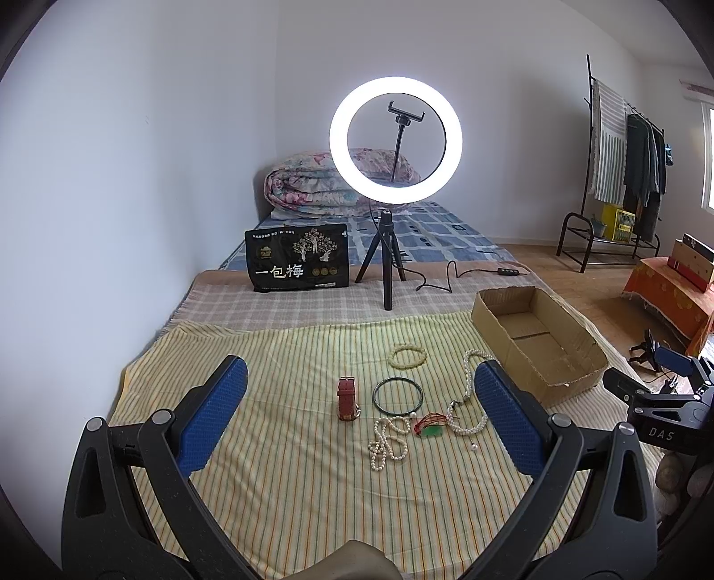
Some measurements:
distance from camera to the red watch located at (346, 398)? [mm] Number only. 299
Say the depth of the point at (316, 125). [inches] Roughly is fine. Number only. 58
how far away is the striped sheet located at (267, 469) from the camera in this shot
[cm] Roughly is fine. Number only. 25
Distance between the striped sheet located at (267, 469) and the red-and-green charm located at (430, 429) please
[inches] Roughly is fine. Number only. 8
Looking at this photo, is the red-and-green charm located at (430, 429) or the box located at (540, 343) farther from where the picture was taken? box
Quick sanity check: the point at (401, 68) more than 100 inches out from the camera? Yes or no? No
